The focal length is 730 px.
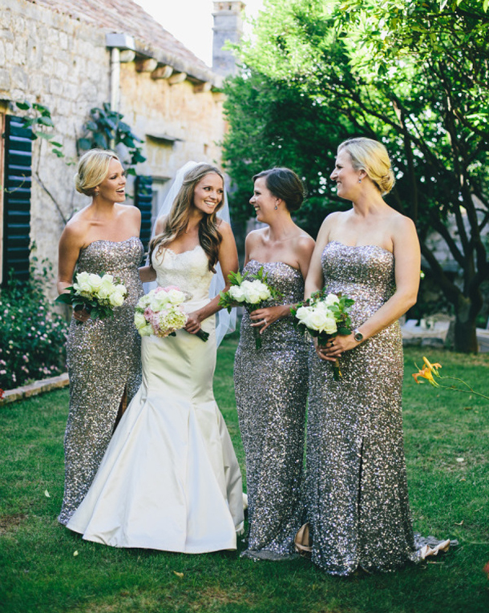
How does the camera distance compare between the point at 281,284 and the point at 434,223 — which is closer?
the point at 281,284

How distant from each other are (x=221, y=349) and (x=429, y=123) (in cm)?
546

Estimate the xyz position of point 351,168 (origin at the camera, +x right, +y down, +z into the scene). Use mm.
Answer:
(617, -796, 4184)

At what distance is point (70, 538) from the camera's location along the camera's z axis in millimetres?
4523

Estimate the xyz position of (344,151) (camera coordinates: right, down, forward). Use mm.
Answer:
(580, -898, 4211)

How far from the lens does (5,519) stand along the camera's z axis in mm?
4836

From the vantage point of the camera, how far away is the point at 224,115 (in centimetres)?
1546

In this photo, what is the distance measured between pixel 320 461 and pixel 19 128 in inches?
278

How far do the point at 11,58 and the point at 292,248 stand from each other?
6.56 metres

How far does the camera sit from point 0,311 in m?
9.02

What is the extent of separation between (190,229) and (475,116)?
7082mm

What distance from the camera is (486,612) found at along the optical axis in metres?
3.71

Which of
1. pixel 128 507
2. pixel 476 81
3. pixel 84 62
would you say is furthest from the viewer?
pixel 84 62

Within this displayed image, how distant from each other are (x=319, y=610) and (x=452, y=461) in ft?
10.2

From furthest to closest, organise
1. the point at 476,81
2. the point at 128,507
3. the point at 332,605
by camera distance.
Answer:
1. the point at 476,81
2. the point at 128,507
3. the point at 332,605

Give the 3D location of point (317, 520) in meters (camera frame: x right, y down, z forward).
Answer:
(0.43, 1.25, 4.22)

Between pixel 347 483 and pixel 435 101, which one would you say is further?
pixel 435 101

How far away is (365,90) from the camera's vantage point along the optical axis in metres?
12.3

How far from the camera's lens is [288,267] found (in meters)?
4.57

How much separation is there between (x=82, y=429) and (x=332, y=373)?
1854mm

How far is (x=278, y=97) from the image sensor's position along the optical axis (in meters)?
12.3

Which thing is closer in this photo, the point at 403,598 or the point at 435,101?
the point at 403,598

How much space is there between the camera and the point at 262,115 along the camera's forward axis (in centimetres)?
1313
